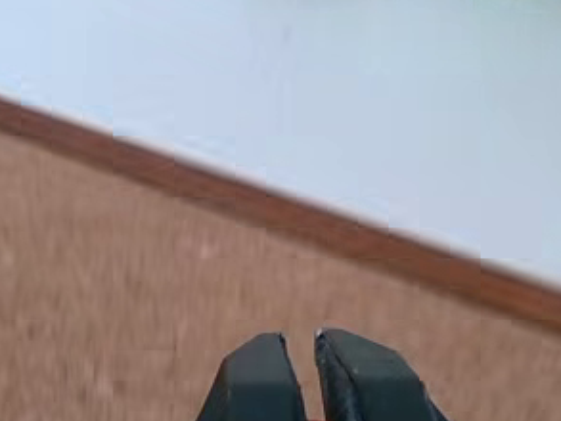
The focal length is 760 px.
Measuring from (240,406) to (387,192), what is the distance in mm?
199

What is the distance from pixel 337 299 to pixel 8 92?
192 millimetres

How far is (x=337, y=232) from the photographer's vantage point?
0.739 ft

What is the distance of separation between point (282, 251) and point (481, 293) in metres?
0.056

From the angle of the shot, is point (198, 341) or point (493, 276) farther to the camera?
point (493, 276)

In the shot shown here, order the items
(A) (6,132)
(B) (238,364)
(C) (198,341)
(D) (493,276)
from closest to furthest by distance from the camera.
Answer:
(B) (238,364) → (C) (198,341) → (D) (493,276) → (A) (6,132)

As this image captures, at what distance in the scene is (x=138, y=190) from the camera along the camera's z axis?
242 millimetres

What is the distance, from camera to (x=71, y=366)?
17.3 centimetres

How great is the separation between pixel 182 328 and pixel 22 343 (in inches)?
1.56

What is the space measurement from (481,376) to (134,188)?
0.122m

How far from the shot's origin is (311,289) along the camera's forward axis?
20.5 cm

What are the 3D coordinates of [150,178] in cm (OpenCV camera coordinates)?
(-4.3, -1.0, 24.7)

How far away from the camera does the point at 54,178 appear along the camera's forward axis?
245 millimetres

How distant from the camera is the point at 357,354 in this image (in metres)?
0.086

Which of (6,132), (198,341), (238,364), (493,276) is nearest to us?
(238,364)

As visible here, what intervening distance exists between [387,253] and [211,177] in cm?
6.4

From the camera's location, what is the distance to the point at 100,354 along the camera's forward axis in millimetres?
177

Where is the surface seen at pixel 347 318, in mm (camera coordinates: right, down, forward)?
(17, 28, 195)

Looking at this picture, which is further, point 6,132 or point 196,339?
point 6,132

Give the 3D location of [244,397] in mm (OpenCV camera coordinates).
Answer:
(-4, 19, 75)

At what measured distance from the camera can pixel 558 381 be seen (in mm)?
181

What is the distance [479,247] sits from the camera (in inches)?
9.53
